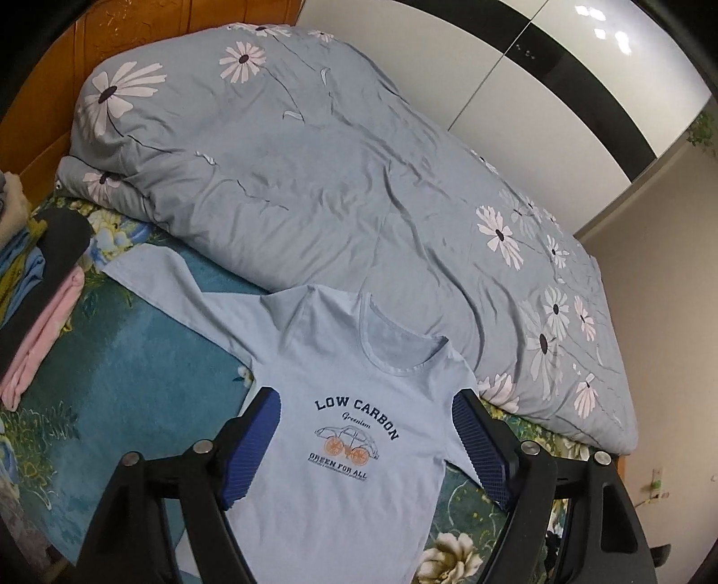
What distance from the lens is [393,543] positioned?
30.3cm

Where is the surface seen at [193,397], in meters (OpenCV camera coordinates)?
(-0.228, 0.117, 0.313)

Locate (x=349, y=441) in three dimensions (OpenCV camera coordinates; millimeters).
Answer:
(-16, 186, 365)

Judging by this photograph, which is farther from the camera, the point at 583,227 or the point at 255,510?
the point at 583,227

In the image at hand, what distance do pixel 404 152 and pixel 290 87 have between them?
426 millimetres

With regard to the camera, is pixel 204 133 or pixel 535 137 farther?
pixel 535 137

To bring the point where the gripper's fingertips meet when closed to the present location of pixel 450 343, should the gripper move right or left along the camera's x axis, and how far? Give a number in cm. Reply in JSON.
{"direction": "right", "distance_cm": 15.0}

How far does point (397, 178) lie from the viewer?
0.634 m

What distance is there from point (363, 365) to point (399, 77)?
1383 millimetres

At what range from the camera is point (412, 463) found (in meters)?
0.387

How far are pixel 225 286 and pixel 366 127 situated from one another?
0.643 meters

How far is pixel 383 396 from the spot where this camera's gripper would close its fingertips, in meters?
0.300

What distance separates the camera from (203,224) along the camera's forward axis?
0.368m

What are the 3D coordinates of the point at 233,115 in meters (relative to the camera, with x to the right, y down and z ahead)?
(-0.321, -0.492, 0.511)

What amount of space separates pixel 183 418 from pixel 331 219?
0.403m

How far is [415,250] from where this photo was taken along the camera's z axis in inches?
20.56

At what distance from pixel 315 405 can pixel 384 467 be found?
5.54 inches

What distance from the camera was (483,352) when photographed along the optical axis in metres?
0.479

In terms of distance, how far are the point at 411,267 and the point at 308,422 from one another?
0.314m

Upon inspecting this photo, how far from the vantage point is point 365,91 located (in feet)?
2.725

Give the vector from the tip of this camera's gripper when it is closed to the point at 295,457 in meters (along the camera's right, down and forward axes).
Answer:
(-0.088, 0.161, 0.198)

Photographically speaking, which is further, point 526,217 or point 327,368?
point 526,217

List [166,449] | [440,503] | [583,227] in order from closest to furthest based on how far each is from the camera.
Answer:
[166,449] < [440,503] < [583,227]

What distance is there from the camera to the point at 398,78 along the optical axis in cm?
100.5

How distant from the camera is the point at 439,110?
3.656ft

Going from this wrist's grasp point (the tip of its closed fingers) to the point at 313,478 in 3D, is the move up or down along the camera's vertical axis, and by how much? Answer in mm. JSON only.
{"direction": "down", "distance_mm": 191}

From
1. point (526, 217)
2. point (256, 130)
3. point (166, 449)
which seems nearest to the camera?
point (166, 449)
